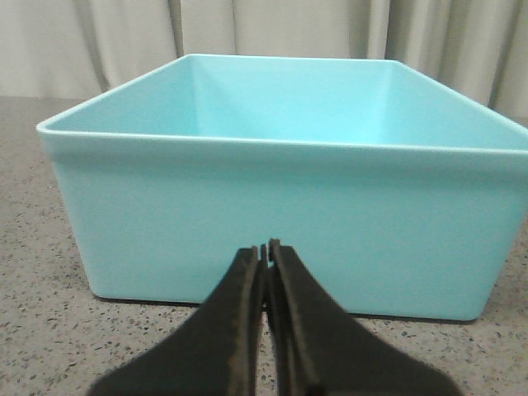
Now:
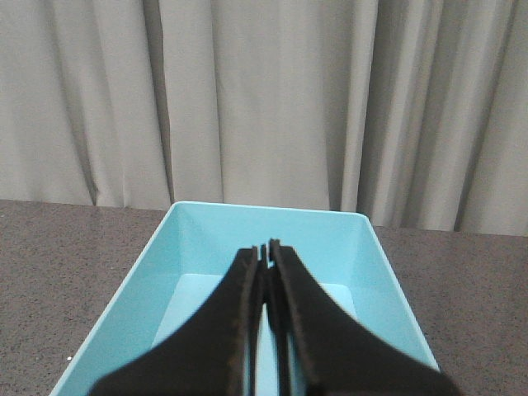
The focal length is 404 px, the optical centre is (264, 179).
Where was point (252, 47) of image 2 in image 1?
out of view
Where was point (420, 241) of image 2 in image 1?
hidden
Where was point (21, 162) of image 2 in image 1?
[29, 55]
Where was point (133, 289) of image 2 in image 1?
[146, 98]
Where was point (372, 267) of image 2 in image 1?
[407, 96]
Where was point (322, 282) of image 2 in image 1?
[349, 143]
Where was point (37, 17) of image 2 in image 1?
out of view
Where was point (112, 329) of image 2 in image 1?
[124, 116]
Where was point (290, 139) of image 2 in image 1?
[310, 12]
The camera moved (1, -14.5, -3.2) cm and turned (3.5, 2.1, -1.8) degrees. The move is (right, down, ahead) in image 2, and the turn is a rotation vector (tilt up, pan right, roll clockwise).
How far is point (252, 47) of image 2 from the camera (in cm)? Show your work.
Match in image 1: out of view, so can't triangulate
Estimated depth ≈ 62.5 cm
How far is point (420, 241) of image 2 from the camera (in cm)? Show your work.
Match in image 1: hidden, so can't triangulate
Estimated depth ≈ 67.1 cm
